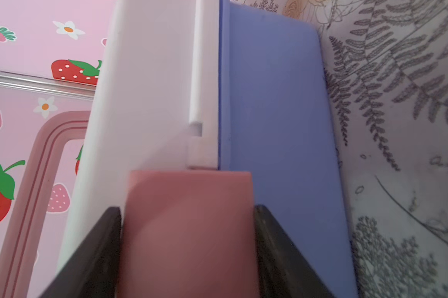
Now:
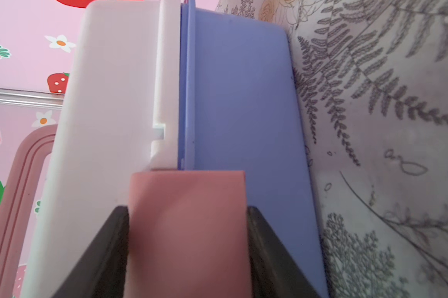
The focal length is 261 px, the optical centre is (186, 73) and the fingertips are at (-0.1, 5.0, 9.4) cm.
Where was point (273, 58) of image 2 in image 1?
[305, 57]
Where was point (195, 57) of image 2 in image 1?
[229, 52]
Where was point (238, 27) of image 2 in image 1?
[271, 24]
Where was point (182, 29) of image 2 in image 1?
[220, 22]
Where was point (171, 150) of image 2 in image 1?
[211, 148]
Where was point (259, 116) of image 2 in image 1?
[290, 115]
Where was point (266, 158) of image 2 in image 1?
[298, 158]
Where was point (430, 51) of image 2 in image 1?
out of view
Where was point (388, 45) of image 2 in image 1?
[439, 51]
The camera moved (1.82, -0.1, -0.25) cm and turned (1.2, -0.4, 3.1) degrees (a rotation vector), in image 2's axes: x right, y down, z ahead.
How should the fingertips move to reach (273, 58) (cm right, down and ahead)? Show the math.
Match in image 1: (305, 57)
Lens distortion: small
Without the rotation = (305, 57) rotated by (-1.2, 0.4, -3.1) degrees = (306, 56)
Disparity in x = 306 - 273 = 33 px
Pixels from centre = 306 - 186 = 120 px
Depth = (focal length * move right - pixels from centre * move ahead) / disparity = (261 * 1.82 - 120 * (-0.25)) / 33 = (475.02 - (-30)) / 33 = 505.02 / 33 = 15.3 cm
Right of the camera = (x - centre x) * depth / focal length = (273 - 186) * 15.3 / 261 = 5.1 cm
Down from the camera = (y - centre y) * depth / focal length = (58 - 73) * 15.3 / 261 = -0.9 cm
Offset = (right, down, depth) - fingertips = (5.1, -0.9, 15.3) - (-0.1, 5.0, 9.4) = (5.2, -5.9, 5.9) cm
Is that point where the fingertips would close? no
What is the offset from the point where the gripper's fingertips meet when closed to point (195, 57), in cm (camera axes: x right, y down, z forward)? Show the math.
Match in image 1: (229, 52)
Lens distortion: small
Without the rotation = (229, 52) rotated by (-1.2, 0.4, -3.1) degrees = (230, 55)
Disparity in x = 230 - 195 = 35 px
Pixels from centre = 230 - 186 = 44 px
Depth = (focal length * move right - pixels from centre * move ahead) / disparity = (261 * 1.82 - 44 * (-0.25)) / 35 = (475.02 - (-11)) / 35 = 486.02 / 35 = 13.9 cm
Right of the camera = (x - centre x) * depth / focal length = (195 - 186) * 13.9 / 261 = 0.5 cm
Down from the camera = (y - centre y) * depth / focal length = (57 - 73) * 13.9 / 261 = -0.9 cm
Offset = (right, down, depth) - fingertips = (0.5, -0.9, 13.9) - (-0.1, 5.0, 9.4) = (0.6, -5.9, 4.5) cm
Is that point where the fingertips would close? no
